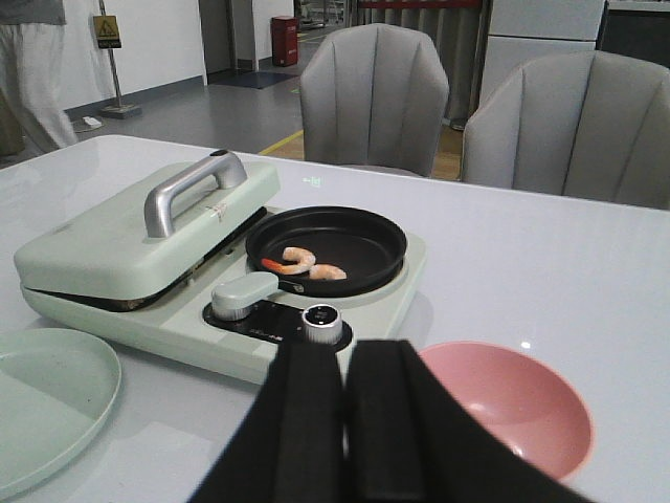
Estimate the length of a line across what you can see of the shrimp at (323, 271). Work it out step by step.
Actual size ≈ 3.4 cm
Edge pixels: (309, 271), (344, 271)
Size in pixels = 344 - 309 = 35 px
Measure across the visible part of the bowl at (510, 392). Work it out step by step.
Actual size ≈ 12.1 cm
Edge pixels: (451, 342), (588, 457)
Size in pixels = sqrt((588 - 451)^2 + (457 - 342)^2) = 179 px
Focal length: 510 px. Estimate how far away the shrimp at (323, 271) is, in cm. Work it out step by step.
Distance = focal length * actual size / size in pixels = 510 * 3.4 / 35 = 49.5 cm
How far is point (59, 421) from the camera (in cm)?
40.9
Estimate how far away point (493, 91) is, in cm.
124.5
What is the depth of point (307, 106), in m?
1.715
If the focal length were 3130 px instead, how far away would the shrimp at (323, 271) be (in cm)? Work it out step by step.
Distance = focal length * actual size / size in pixels = 3130 * 3.4 / 35 = 304.1 cm
